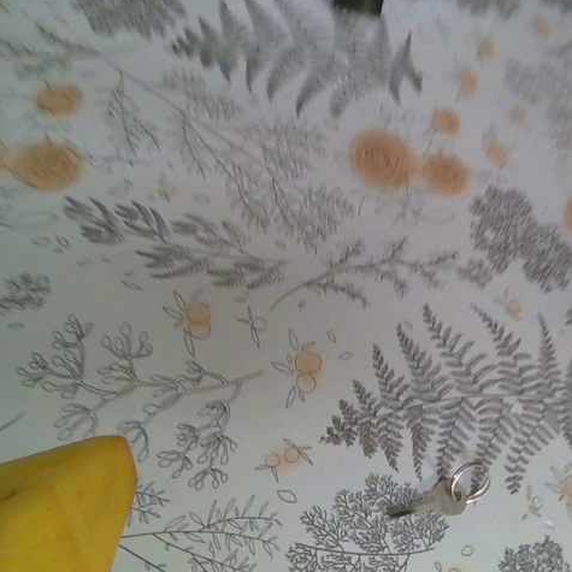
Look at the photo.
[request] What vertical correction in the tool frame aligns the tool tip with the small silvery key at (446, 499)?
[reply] down: 12.1 centimetres
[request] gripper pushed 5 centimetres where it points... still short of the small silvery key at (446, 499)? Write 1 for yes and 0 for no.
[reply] 1
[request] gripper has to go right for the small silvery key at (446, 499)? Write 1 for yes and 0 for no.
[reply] 1
